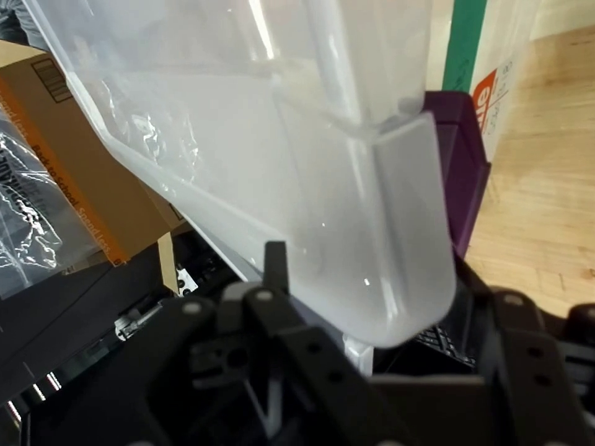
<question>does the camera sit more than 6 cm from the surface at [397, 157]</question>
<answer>yes</answer>
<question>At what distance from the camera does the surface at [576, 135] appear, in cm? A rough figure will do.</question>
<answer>I'd estimate 25 cm.</answer>
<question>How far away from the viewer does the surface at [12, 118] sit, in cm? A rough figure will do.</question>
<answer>The surface at [12, 118] sits about 70 cm away.</answer>
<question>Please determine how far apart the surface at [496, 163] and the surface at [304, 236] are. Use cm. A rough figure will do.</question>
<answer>Around 21 cm.</answer>
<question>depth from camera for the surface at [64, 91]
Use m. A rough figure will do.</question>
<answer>Maybe 0.75 m.</answer>
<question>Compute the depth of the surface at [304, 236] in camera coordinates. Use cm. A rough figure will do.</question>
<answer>The depth is 15 cm.</answer>
